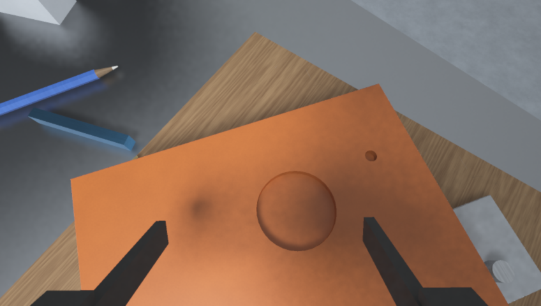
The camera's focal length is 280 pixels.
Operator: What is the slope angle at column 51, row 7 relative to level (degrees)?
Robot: ~90 degrees
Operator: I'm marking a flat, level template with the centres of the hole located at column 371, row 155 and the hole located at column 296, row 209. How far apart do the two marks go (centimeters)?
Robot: ~6 centimetres
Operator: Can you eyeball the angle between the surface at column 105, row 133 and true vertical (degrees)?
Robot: ~90 degrees
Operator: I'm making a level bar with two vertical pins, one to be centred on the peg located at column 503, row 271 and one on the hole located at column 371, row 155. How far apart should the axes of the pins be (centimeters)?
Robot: ~13 centimetres
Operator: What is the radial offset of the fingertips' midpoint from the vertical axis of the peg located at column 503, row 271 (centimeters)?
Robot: ~18 centimetres
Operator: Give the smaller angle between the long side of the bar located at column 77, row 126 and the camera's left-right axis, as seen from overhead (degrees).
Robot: ~17 degrees
